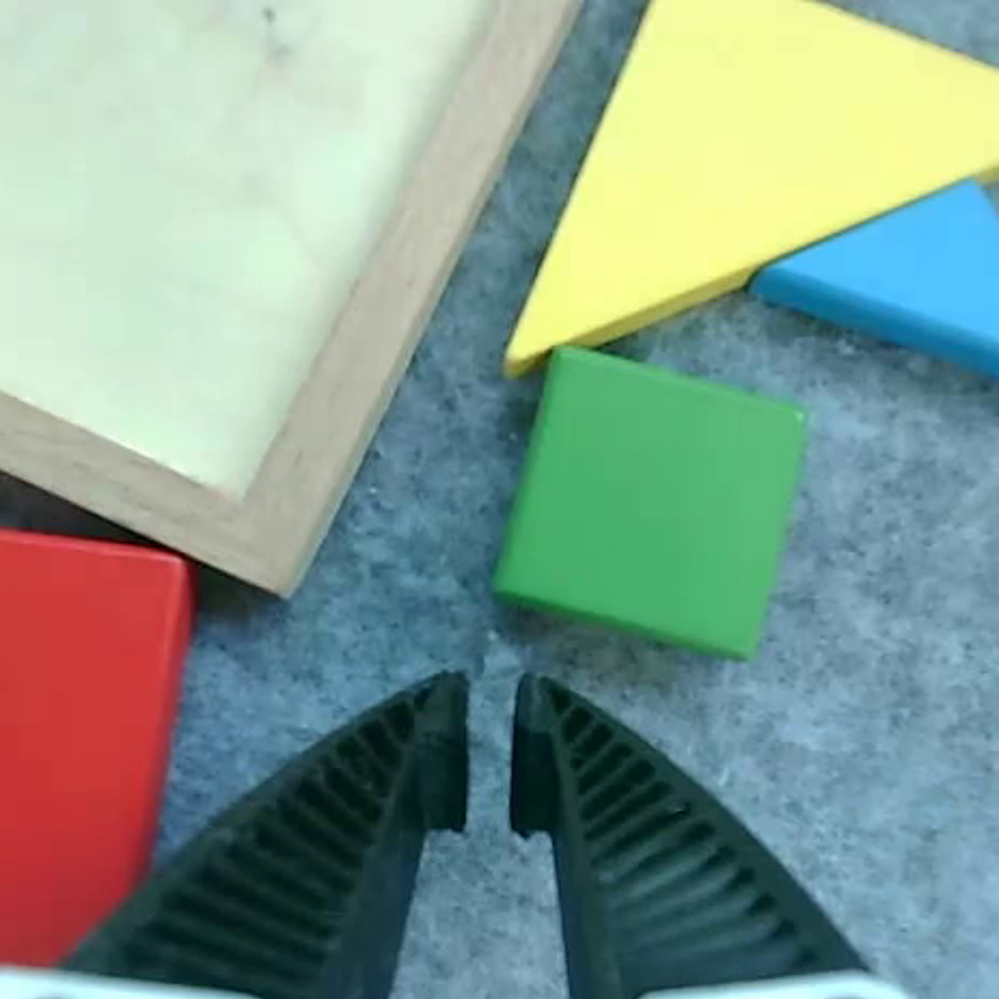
1. After releasing the blue triangle seen at column 933, row 283, which way in the camera image should the wrist move to get to the green square, right or left?
Left.
2. Sliding a ruler held flat across the picture from its top edge downward, which of the green square or the blue triangle seen at column 933, row 283 does the ruler reach first?
The blue triangle.
3. To shift the view from the green square toward the blue triangle seen at column 933, row 283, should the camera pan right or left?
Right.
4. Sliding a ruler held flat across the picture from its top edge downward, which of the blue triangle seen at column 933, row 283 or the green square does the ruler reach first?
The blue triangle.
